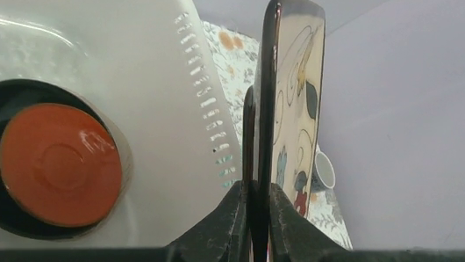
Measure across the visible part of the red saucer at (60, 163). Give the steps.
Real size ≈ 11.5 cm
Edge pixels: (60, 104), (60, 227)
Size in the image = 227 − 104 = 123 px
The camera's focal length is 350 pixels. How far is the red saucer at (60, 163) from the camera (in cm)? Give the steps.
Depth = focal length × real size / size in the image = 350 × 11.5 / 123 = 32.7 cm
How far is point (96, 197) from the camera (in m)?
0.327
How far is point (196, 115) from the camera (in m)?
0.341
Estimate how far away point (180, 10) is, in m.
0.346
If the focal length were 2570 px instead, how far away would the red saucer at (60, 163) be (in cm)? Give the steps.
Depth = focal length × real size / size in the image = 2570 × 11.5 / 123 = 240.3 cm
